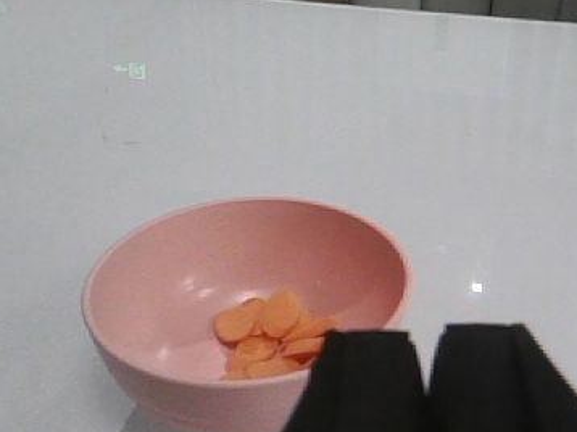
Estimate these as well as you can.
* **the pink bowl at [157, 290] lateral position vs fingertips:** 0.120 m to the left
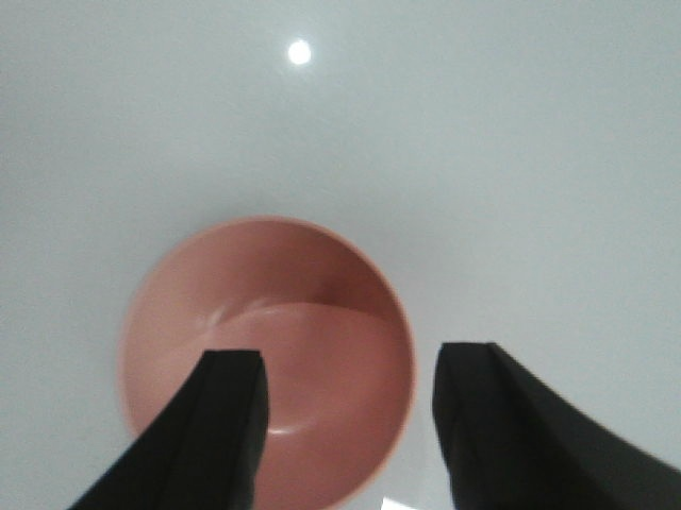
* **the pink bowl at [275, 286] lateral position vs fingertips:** 0.035 m to the left
